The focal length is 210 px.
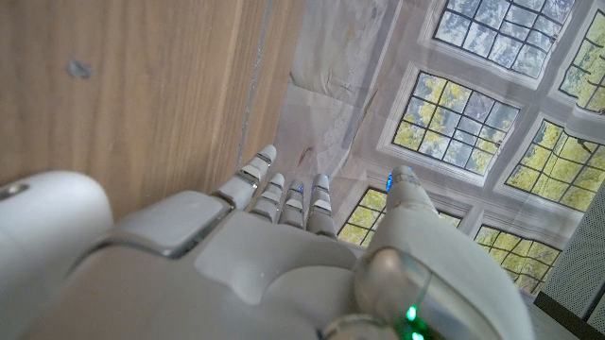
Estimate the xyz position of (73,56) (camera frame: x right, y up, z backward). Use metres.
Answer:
(-0.083, 0.040, -0.075)

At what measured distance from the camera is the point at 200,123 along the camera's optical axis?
17.0cm

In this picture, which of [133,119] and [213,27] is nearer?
[133,119]

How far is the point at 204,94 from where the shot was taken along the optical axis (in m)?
0.17

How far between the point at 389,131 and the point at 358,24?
9.38 inches

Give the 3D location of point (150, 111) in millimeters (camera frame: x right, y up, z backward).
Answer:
(-86, 33, -116)

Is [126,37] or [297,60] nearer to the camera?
[126,37]

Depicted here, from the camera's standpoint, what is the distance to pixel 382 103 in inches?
19.88

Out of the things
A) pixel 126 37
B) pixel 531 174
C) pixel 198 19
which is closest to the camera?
pixel 126 37

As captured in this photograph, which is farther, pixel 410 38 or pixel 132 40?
pixel 410 38

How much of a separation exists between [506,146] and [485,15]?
0.29 meters

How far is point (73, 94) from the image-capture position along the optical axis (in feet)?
0.26

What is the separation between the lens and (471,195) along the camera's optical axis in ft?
1.84

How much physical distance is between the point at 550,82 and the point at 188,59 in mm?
758

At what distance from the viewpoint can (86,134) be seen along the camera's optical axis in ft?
0.28

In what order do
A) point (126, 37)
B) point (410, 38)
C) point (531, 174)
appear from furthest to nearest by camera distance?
point (531, 174)
point (410, 38)
point (126, 37)

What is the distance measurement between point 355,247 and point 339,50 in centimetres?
47.5

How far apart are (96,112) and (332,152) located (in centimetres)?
47.3

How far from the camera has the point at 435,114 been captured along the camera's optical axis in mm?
506

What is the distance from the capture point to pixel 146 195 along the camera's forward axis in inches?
5.14

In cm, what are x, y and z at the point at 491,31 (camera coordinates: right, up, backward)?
(41.1, 30.0, -46.7)

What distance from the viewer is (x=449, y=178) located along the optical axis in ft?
1.78

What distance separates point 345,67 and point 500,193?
51.8 cm
